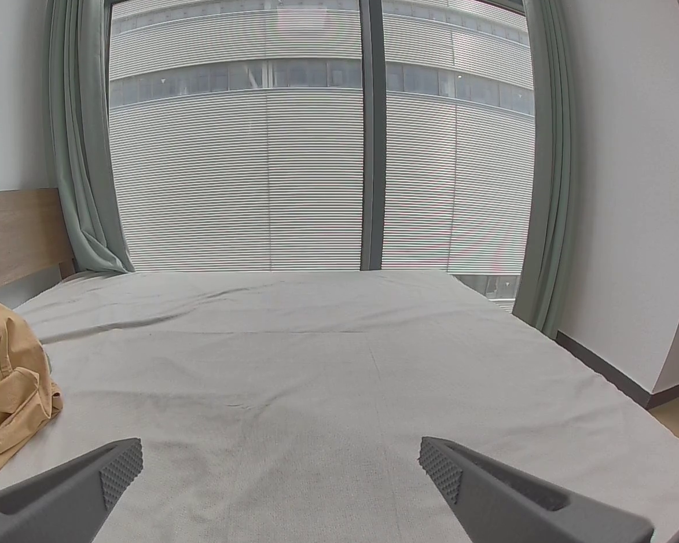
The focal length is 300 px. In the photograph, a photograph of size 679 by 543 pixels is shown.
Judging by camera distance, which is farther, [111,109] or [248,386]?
[111,109]

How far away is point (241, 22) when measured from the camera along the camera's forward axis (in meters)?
1.24

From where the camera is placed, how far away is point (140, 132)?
1.23 m

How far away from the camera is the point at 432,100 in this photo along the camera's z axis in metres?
1.42

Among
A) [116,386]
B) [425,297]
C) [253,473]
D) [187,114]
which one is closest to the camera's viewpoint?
[253,473]

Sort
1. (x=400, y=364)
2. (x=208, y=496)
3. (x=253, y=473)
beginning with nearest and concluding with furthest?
1. (x=208, y=496)
2. (x=253, y=473)
3. (x=400, y=364)

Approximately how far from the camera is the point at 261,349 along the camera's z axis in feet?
2.25

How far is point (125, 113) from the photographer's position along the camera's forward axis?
1192mm

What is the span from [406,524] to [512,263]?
1.69 m

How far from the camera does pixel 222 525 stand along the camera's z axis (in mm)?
263

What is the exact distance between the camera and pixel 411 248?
5.135 ft

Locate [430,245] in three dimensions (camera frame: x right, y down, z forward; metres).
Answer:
(0.480, -0.139, 1.576)

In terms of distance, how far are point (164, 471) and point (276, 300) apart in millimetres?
731

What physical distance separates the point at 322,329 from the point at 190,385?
39.1 cm

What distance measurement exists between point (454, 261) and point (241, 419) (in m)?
1.44

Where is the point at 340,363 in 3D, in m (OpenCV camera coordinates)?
(0.006, 0.201, 0.649)

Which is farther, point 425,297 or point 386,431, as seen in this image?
point 425,297

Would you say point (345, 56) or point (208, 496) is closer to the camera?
point (208, 496)

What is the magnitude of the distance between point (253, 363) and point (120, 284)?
942 mm

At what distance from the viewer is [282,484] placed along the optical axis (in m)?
0.33

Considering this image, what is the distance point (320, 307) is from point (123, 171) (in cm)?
124.4

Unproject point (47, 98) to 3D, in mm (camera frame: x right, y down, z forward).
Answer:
(-1429, -942, 954)

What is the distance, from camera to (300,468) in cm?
36.5
